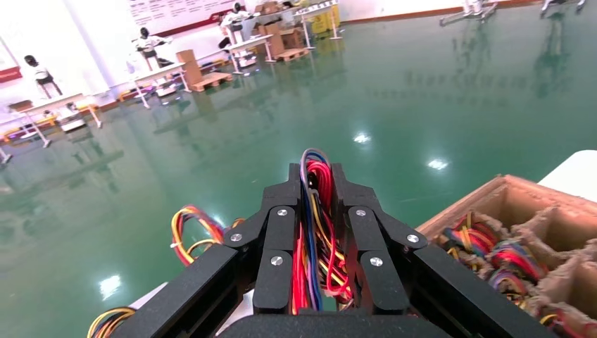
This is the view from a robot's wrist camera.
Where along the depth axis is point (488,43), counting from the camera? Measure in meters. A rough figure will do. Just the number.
4.4
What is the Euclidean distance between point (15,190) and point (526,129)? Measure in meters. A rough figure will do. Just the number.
5.4
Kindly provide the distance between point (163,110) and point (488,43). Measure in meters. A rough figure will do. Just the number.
5.2
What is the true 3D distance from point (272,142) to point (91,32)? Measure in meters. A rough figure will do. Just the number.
4.9
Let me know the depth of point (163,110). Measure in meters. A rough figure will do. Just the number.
5.3
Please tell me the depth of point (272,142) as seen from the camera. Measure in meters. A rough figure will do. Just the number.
3.3
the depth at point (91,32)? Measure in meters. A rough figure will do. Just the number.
5.7
